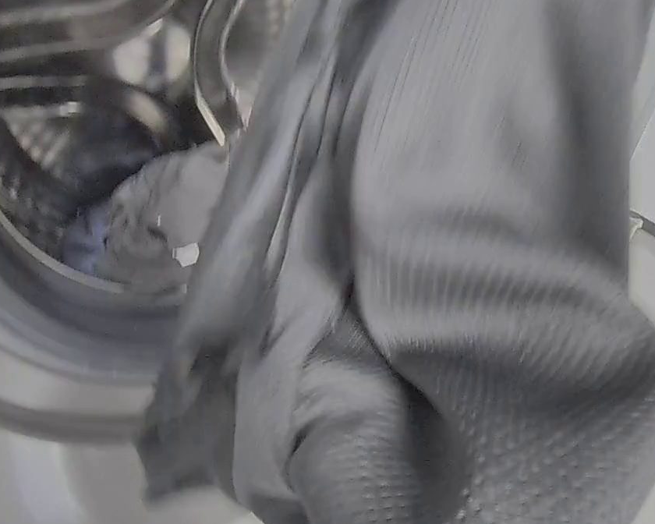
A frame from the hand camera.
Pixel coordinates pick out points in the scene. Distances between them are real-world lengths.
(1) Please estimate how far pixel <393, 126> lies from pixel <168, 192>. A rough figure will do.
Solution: Straight line: 30 cm.
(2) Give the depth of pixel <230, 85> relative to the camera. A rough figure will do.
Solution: That's 48 cm.
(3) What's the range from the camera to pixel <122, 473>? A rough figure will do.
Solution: It's roughly 32 cm from the lens.
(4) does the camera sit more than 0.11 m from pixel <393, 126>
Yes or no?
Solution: No
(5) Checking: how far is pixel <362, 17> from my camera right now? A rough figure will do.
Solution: Estimated at 9 cm.
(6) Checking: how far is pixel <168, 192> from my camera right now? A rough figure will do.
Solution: Looks like 35 cm.
